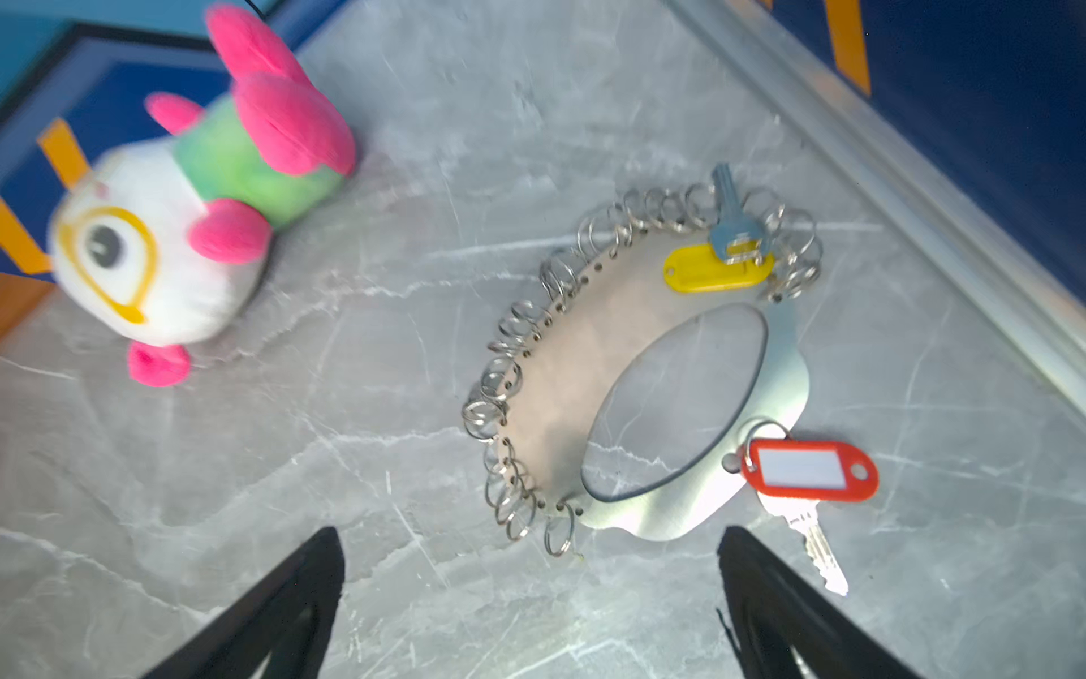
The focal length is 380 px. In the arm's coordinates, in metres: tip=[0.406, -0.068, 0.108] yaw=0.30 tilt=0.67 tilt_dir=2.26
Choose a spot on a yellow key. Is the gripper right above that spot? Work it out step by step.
Yellow key: pixel (696, 272)
Where the gripper would land: (584, 463)
Error right in the picture ~ 0.057 m
Error up in the picture ~ 0.088 m
Picture right, in the arm's axes = (cos(yaw), sin(yaw)) = (cos(0.30), sin(0.30)) = (0.955, 0.296)
Picture up, in the arm's axes = (-sin(yaw), cos(yaw)) = (-0.296, 0.955)
Move = error right * picture right + error up * picture up = 0.057 * (0.955, 0.296) + 0.088 * (-0.296, 0.955) = (0.028, 0.101) m
Target = tip + move = (0.406, -0.068) + (0.028, 0.101) = (0.434, 0.033) m
Distance to move = sqrt(0.028**2 + 0.101**2) = 0.105 m
Lined up (within 0.02 m)? 0.105 >= 0.02, so no
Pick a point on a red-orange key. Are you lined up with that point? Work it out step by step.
Red-orange key: pixel (809, 470)
Where the gripper would land: (584, 463)
Error right in the picture ~ 0.096 m
Error up in the picture ~ 0.004 m
Picture right, in the arm's axes = (cos(yaw), sin(yaw)) = (cos(0.30), sin(0.30)) = (0.955, 0.296)
Picture up, in the arm's axes = (-sin(yaw), cos(yaw)) = (-0.296, 0.955)
Move = error right * picture right + error up * picture up = 0.096 * (0.955, 0.296) + 0.004 * (-0.296, 0.955) = (0.090, 0.032) m
Target = tip + move = (0.406, -0.068) + (0.090, 0.032) = (0.496, -0.036) m
Distance to move = sqrt(0.090**2 + 0.032**2) = 0.096 m
Lined up (within 0.02 m)? 0.096 >= 0.02, so no
